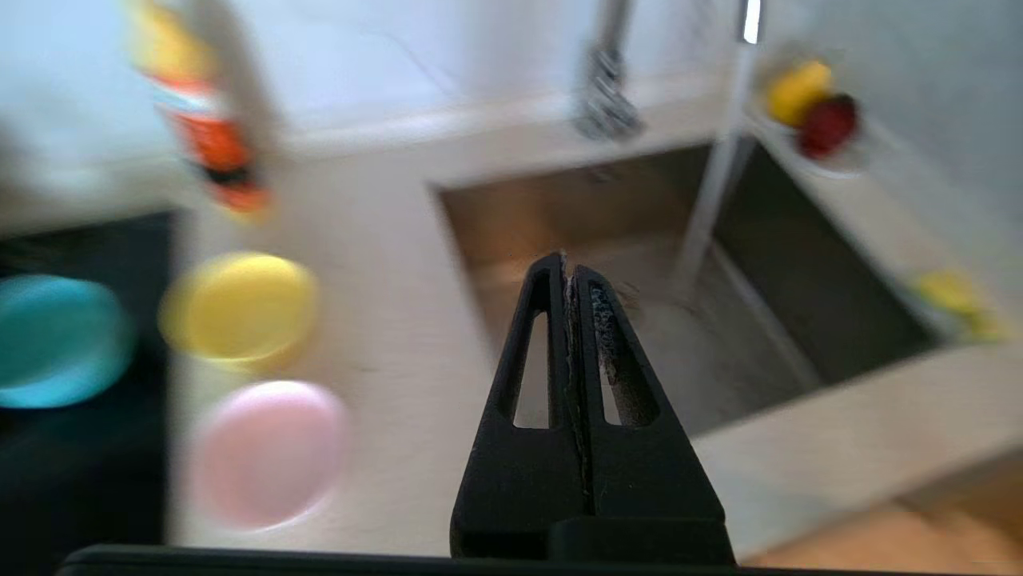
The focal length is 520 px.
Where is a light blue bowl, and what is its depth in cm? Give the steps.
Position in the image: (65, 326)
Edge pixels: (67, 278), (67, 405)
Apparent size = 405 − 278 = 127 px
Real size ≈ 11.4 cm
Depth = focal length × real size / apparent size = 520 × 11.4 / 127 = 46.7 cm
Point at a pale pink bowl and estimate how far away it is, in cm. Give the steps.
Position in the image: (272, 445)
Edge pixels: (270, 382), (270, 526)
Apparent size = 526 − 382 = 144 px
Real size ≈ 11.9 cm
Depth = focal length × real size / apparent size = 520 × 11.9 / 144 = 43.0 cm
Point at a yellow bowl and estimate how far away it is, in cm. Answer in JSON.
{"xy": [240, 306], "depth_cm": 53.6}
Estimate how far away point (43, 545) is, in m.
0.401
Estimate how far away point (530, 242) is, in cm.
81.2
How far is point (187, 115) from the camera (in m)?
0.478
